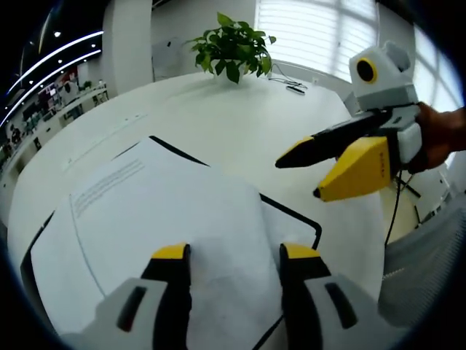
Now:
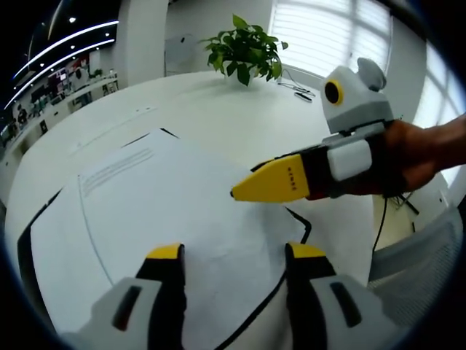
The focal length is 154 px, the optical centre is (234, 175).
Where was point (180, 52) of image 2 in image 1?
[168, 57]
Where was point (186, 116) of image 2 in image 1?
[176, 120]
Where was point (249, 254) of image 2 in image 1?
[255, 267]
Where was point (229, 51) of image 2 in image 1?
[216, 50]
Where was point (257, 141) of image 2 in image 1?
[252, 140]
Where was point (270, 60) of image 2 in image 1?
[259, 56]
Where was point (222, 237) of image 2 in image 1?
[224, 251]
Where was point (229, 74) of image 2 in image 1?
[218, 73]
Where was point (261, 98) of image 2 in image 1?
[252, 95]
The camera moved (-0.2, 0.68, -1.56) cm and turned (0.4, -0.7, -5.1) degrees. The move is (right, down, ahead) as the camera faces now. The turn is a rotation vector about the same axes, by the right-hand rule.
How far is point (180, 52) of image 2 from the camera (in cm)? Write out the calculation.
In image 1: (168, 57)
Lens distortion: too large to triangulate
Estimated depth ≈ 217.8 cm
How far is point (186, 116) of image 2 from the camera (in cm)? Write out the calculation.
In image 1: (176, 120)
Lens distortion: too large to triangulate
Estimated depth ≈ 34.1 cm
